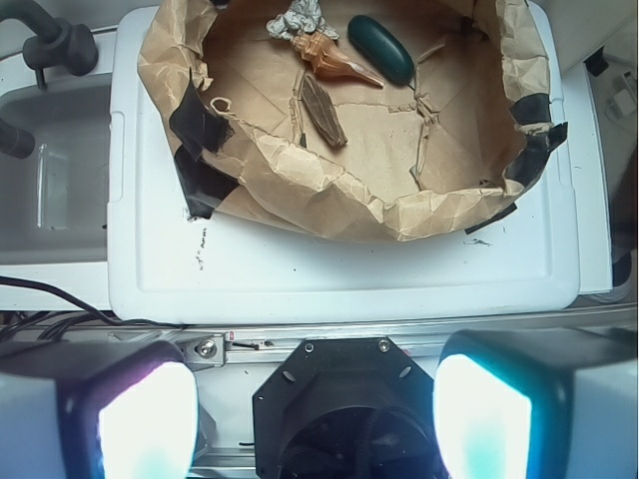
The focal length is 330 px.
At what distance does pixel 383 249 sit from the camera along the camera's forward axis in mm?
281

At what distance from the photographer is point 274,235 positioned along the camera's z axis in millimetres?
284

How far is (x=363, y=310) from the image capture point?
27.7cm

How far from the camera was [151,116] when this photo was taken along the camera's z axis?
0.954 ft

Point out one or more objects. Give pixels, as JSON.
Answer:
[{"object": "wood chip", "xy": [324, 111]}]

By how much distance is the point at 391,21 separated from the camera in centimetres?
28.8
